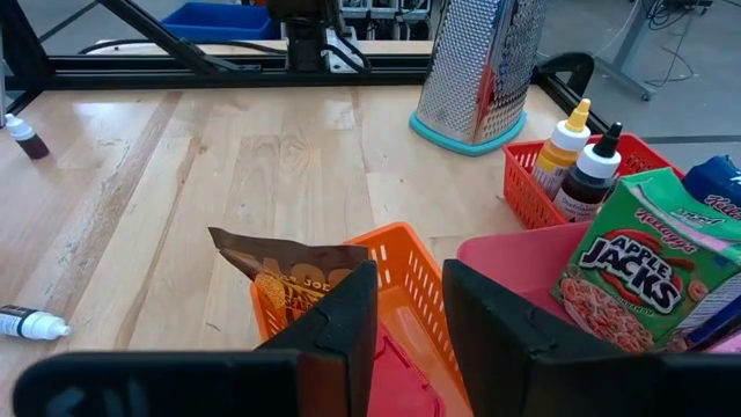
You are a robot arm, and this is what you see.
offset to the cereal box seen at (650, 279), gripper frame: 6.1 inches to the right; 2.4 inches down; 3.9 inches forward
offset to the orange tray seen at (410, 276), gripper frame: 0.6 inches to the right; 3.3 inches down; 5.6 inches forward
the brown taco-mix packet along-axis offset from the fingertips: 2.5 inches
